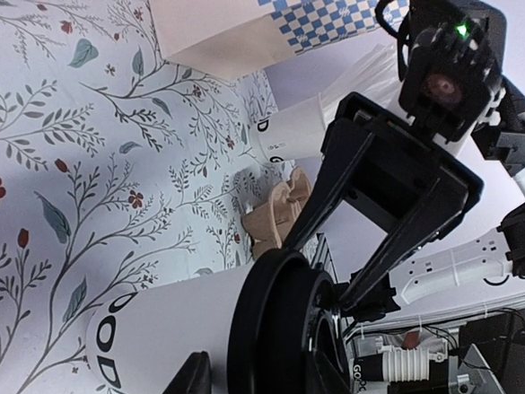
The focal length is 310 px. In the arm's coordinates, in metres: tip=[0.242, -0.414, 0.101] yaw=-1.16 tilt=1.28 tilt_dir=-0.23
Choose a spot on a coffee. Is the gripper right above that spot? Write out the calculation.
Coffee: at (172, 332)
Going straight down, the gripper lands at: (255, 365)
Gap right in the image ≈ -0.006 m
Gap up in the image ≈ 0.010 m
Image right, in the arm's axes = (cos(yaw), sin(yaw)) = (cos(-1.16), sin(-1.16)) = (0.399, -0.917)
Image up, in the arm's axes = (-sin(yaw), cos(yaw)) = (0.917, 0.399)
Move = gap right × image right + gap up × image up = -0.006 × (0.399, -0.917) + 0.010 × (0.917, 0.399) = (0.007, 0.009) m
Goal = tip + move = (0.242, -0.414) + (0.007, 0.009) = (0.249, -0.405) m
Length of the move = √(0.007² + 0.009²) = 0.011 m
Lined up (within 0.02 m)? 0.011 < 0.02, so yes
